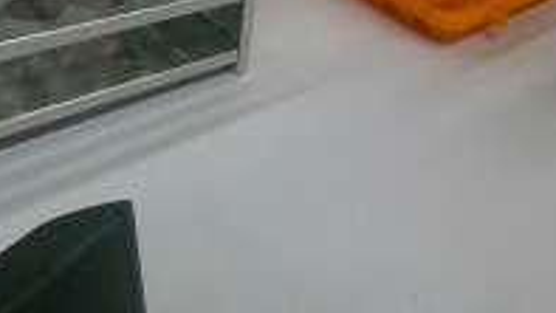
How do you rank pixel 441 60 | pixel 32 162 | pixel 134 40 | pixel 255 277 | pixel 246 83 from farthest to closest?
1. pixel 441 60
2. pixel 246 83
3. pixel 134 40
4. pixel 32 162
5. pixel 255 277

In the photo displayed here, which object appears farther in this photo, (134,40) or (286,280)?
(134,40)

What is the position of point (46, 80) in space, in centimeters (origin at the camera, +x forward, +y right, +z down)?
(23.5, -8.1, -2.7)

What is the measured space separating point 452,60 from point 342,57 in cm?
6.7

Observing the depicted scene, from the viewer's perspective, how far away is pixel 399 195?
0.803 ft

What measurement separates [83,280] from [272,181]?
16.7 centimetres

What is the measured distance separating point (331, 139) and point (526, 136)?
0.103m

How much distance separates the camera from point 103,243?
78mm

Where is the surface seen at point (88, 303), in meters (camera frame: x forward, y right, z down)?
(0.076, -0.022, 0.017)

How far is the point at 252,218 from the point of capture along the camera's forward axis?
0.224 metres

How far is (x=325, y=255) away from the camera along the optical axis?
21.5cm

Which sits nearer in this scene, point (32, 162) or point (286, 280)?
point (286, 280)

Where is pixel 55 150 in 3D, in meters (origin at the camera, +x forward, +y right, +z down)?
(0.238, -0.079, -0.002)

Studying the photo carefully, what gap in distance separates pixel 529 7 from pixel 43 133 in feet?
1.086

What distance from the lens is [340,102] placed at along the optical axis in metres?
0.289

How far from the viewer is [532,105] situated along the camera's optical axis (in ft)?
1.034

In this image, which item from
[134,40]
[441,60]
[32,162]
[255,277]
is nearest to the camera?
[255,277]

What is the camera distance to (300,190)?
240 mm

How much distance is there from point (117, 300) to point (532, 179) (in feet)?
0.752

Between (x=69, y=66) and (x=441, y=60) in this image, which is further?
(x=441, y=60)

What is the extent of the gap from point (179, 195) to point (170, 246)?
0.081 feet

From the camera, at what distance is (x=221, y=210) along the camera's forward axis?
226 mm

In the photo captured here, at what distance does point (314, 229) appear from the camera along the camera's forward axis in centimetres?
22.4
